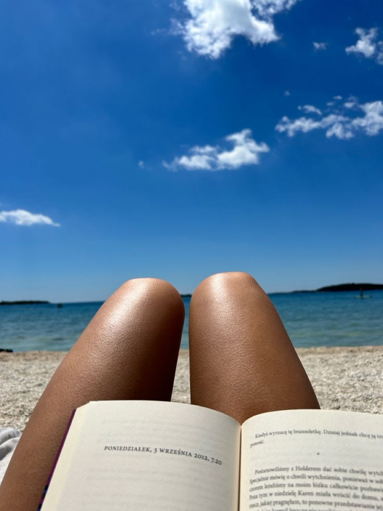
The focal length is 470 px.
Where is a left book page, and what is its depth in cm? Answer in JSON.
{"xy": [148, 458], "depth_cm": 33.3}
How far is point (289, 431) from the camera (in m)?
0.352
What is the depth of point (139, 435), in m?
0.349
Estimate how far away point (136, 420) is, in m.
0.357
